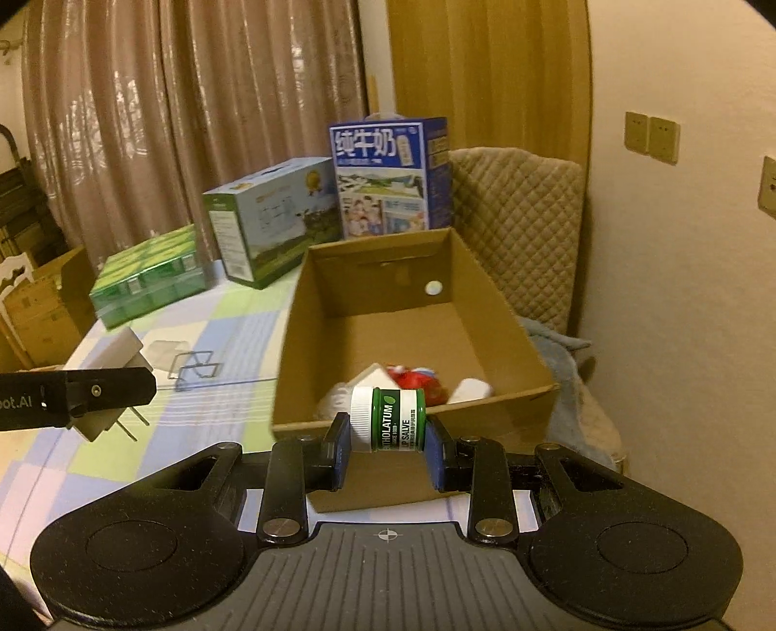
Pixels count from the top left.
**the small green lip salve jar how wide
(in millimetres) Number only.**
29

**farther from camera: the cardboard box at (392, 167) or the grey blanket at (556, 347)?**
grey blanket

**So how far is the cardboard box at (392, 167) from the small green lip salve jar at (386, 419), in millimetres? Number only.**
608

